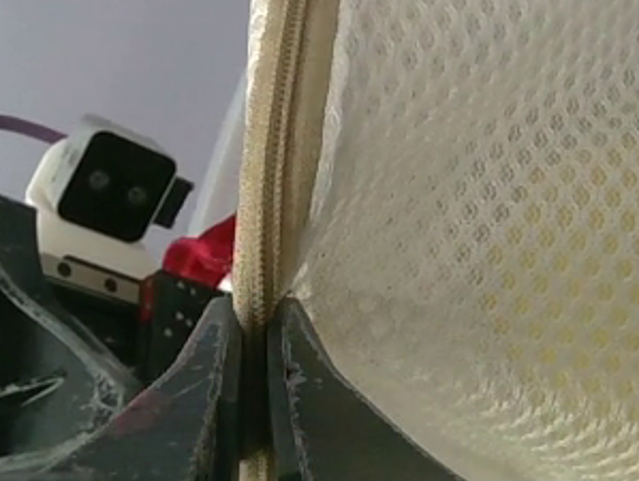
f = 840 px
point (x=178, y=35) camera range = 78 centimetres
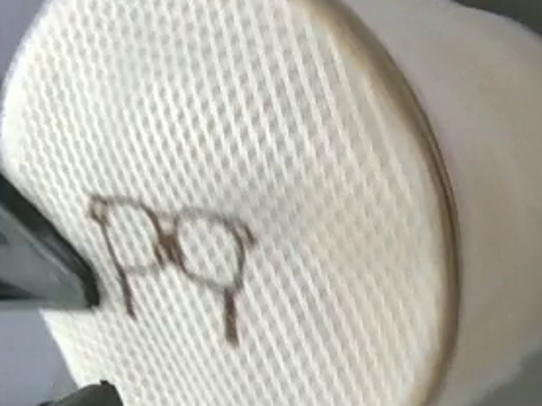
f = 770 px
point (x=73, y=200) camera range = 24 centimetres
